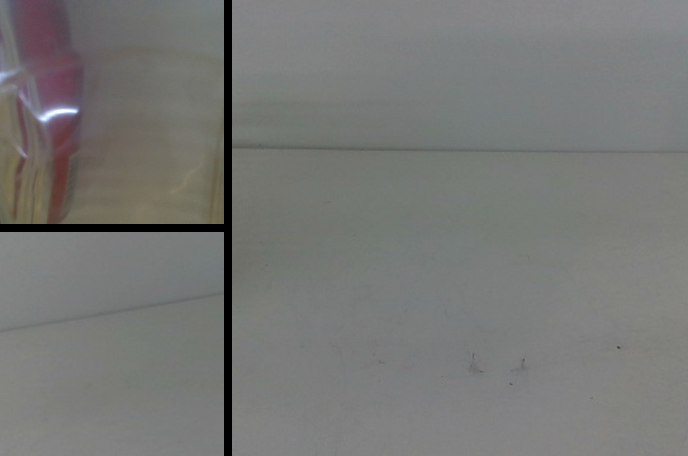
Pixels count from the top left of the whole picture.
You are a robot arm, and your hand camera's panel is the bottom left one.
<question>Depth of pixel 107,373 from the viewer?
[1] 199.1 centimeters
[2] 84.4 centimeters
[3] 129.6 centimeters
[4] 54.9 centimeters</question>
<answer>4</answer>
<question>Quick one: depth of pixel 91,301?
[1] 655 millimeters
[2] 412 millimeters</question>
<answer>1</answer>
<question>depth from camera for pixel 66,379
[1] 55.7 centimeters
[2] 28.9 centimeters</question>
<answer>1</answer>
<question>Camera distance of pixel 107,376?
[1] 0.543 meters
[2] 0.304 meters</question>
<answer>1</answer>
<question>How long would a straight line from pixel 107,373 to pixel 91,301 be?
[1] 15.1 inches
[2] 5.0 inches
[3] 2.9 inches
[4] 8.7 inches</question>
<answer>2</answer>
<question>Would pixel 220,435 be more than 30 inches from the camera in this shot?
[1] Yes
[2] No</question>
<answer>2</answer>
